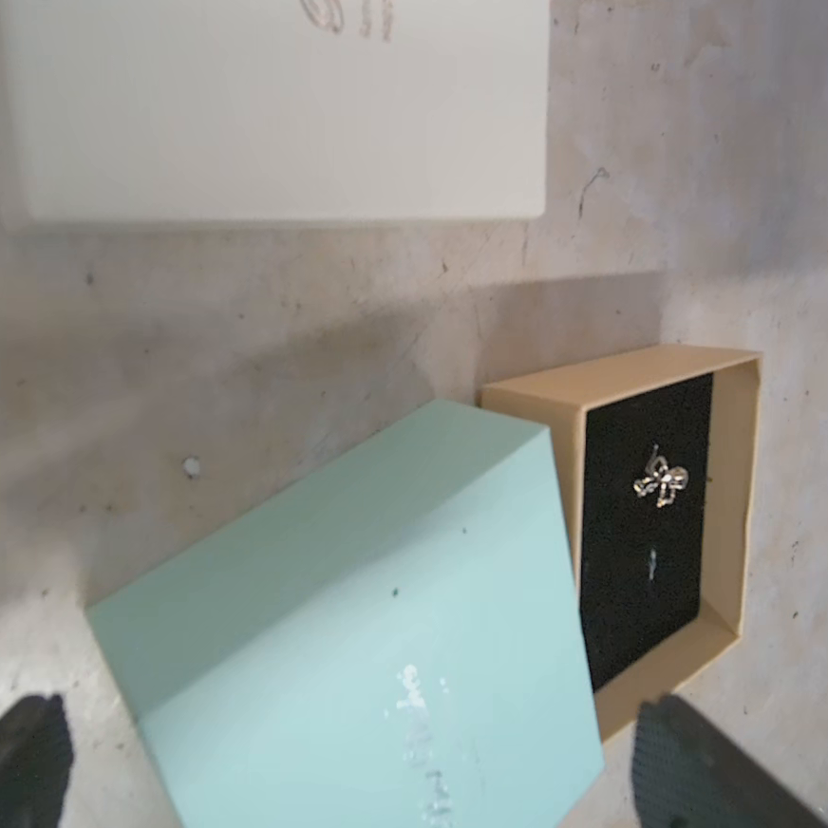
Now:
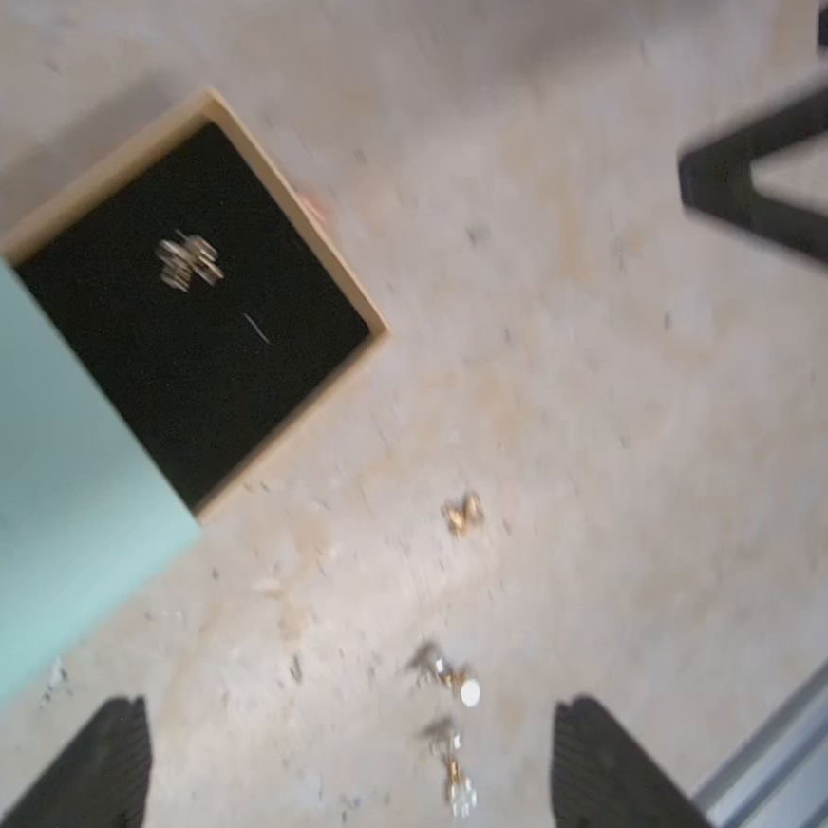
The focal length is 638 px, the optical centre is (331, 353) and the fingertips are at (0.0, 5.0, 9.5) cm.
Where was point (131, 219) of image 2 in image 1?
[638, 416]
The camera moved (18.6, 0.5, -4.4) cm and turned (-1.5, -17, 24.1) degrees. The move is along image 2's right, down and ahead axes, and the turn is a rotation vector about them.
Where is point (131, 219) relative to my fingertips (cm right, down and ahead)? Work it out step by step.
Match in image 1: (638, 416)
Lens distortion: small
Without the rotation = (638, 416) rotated by (1.5, 17, -24.1) degrees = (909, 206)
Parallax in x = 909 − 131 = 778 px
Pixels from centre = 909 − 331 = 578 px
Depth = (focal length × move right − pixels from centre × move ahead) / parallax = (638 × 18.6 − 578 × (-4.4)) / 778 = (11866.8 − (-2543.2)) / 778 = 14410 / 778 = 18.5 cm
Right of the camera ≈ -5.8 cm
Down from the camera ≈ -3.7 cm
From the fingertips = (right, down, depth) − fingertips = (-5.8, -3.7, 18.5) − (0.0, 5.0, 9.5) = (-5.8, -8.7, 9.0) cm
Would the fingertips close on that exact spot? no
